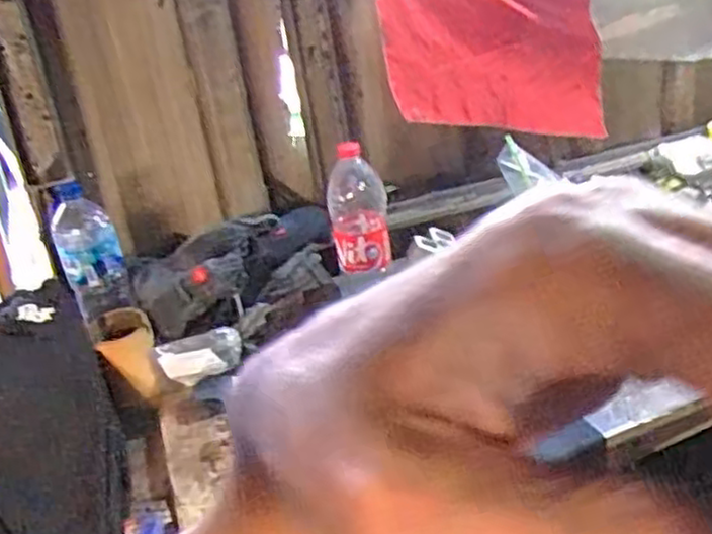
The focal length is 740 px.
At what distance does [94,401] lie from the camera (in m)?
1.08

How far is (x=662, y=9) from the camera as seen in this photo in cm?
151.0

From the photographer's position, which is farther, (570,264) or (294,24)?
(294,24)

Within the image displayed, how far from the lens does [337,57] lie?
1414mm

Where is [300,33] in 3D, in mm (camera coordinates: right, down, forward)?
(-101, -430, 1374)

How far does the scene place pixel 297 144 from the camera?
152.4 centimetres

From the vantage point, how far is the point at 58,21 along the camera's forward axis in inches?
51.09

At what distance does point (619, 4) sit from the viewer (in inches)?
57.95

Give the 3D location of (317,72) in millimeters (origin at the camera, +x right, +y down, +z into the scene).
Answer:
(-73, -369, 1410)

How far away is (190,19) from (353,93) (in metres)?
0.33

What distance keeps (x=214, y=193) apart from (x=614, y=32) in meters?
0.91

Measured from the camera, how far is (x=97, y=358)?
107.0 cm

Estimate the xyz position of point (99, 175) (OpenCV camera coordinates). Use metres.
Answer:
(-0.490, -0.175, 1.441)

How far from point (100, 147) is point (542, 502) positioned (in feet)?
4.71

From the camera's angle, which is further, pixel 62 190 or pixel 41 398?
pixel 62 190

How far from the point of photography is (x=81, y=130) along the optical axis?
4.617ft

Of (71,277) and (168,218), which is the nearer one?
(71,277)

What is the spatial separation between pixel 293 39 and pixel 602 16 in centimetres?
63.2

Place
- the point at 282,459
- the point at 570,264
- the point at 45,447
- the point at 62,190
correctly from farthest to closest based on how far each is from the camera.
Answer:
the point at 62,190 → the point at 45,447 → the point at 282,459 → the point at 570,264

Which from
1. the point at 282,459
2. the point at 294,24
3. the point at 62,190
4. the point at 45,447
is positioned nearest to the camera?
the point at 282,459

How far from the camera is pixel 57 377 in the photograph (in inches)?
42.85

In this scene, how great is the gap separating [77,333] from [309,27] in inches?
26.36

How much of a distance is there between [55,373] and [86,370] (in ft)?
0.16
